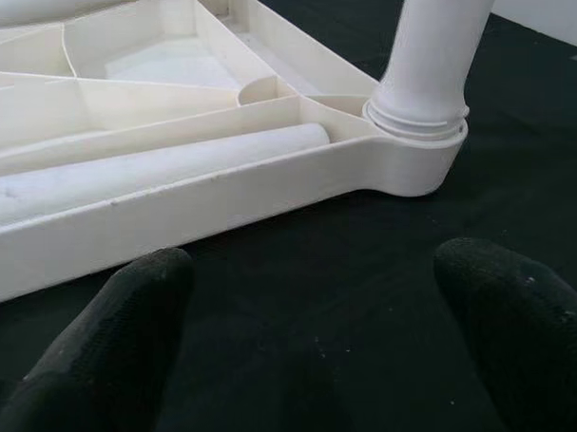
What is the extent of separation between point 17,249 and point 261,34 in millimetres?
286

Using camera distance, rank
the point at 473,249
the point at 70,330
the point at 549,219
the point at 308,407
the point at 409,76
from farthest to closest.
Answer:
the point at 549,219 > the point at 409,76 > the point at 308,407 > the point at 473,249 > the point at 70,330

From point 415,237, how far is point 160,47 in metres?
0.275

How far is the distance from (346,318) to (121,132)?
0.140 m

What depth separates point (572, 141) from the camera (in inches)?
10.55

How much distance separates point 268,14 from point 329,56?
3.95 inches

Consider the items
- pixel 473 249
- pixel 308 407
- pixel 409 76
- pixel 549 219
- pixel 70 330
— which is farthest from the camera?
pixel 549 219

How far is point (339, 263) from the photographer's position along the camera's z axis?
186mm

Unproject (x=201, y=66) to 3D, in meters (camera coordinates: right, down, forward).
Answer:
(-0.070, -0.121, 0.317)

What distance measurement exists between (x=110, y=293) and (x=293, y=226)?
0.442ft

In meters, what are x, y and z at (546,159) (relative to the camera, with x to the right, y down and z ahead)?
(0.167, -0.036, 0.251)

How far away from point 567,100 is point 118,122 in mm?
337

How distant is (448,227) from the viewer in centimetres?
20.6

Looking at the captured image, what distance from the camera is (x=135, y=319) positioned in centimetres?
7.0

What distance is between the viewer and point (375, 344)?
15.8 centimetres

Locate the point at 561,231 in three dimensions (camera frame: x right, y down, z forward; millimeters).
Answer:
(144, 8, 205)

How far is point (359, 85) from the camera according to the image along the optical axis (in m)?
0.254

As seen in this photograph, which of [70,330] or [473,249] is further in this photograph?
[473,249]

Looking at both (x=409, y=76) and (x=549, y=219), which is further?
(x=549, y=219)

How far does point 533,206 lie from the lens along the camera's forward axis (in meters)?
0.218

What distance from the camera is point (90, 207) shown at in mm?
147

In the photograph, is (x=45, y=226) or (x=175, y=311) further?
(x=45, y=226)

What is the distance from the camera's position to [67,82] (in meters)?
0.229
